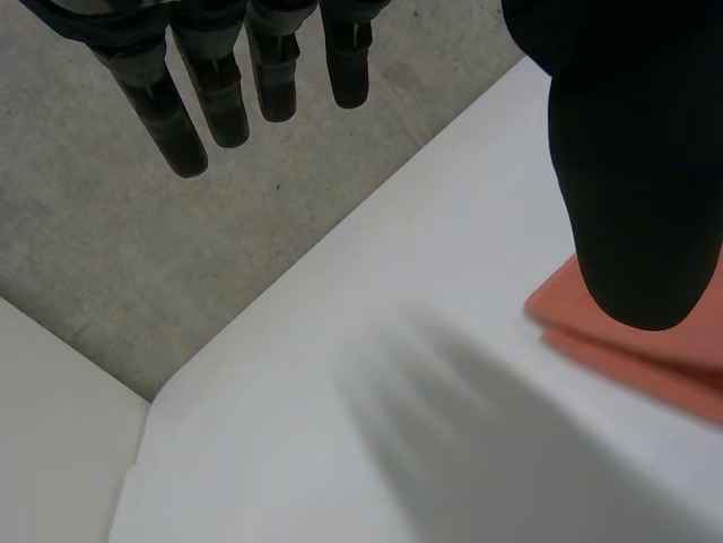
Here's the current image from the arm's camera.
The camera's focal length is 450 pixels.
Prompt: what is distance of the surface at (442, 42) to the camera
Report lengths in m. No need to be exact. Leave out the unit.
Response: 0.65

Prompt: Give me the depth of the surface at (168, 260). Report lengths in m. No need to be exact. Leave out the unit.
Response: 0.62

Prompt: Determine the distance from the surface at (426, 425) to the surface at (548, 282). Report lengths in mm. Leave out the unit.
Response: 117

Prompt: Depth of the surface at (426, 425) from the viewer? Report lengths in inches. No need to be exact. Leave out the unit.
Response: 10

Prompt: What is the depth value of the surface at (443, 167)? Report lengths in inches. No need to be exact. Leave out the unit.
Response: 22

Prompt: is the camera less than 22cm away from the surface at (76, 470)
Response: No.

